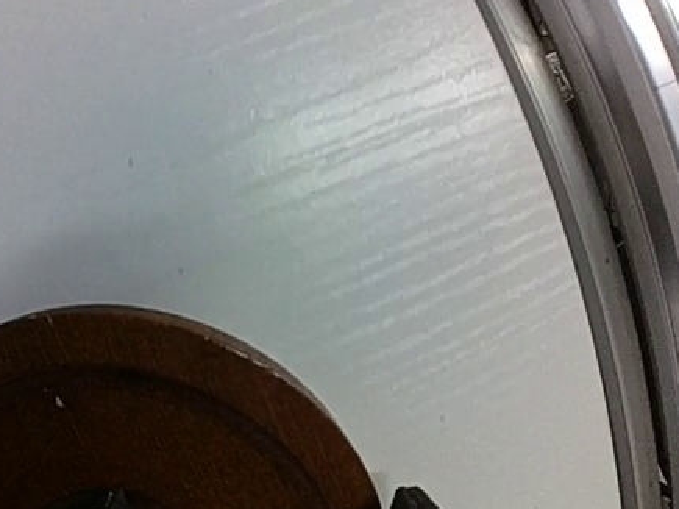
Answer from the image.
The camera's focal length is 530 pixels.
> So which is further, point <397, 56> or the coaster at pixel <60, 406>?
Point <397, 56>
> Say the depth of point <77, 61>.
0.09 metres
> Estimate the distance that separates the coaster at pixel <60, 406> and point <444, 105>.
0.09 metres
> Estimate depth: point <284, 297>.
0.10 metres
